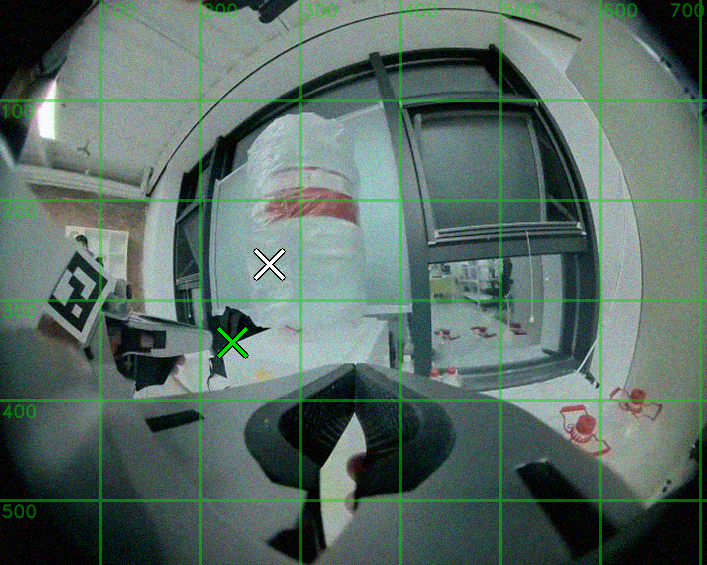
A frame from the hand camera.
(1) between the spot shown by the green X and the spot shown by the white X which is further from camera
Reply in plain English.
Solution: That would be the spot shown by the green X.
